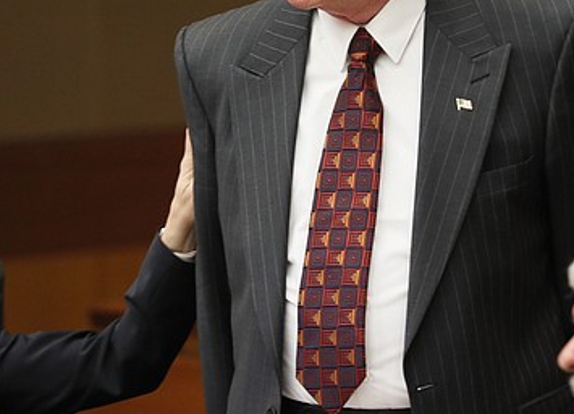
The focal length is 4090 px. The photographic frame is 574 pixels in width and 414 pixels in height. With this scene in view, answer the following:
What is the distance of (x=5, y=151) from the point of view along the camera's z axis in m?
11.4

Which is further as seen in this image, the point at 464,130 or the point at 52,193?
the point at 52,193

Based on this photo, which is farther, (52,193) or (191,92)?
(52,193)

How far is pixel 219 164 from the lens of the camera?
19.1 ft

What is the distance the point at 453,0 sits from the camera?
5.74 meters

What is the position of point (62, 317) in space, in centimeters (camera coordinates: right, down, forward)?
(-65, 32, 1180)

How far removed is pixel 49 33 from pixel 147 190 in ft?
2.75

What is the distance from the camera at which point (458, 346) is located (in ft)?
17.9

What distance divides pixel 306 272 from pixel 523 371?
0.34 m

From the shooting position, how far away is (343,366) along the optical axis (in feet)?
17.8

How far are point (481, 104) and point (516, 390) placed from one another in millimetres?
395

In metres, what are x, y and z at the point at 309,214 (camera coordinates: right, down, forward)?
(0.03, 0.01, 5.58)

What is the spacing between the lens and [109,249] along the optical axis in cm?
1214

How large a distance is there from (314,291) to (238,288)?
246 mm

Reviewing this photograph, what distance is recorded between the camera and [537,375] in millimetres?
5621

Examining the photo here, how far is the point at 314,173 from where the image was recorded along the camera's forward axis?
5621 mm

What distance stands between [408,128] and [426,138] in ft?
0.29

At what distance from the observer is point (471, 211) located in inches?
216

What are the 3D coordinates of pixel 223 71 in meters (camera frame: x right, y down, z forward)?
(-0.09, -0.19, 5.86)

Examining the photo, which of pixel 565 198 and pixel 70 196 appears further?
pixel 70 196

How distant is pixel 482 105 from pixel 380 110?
0.15 m
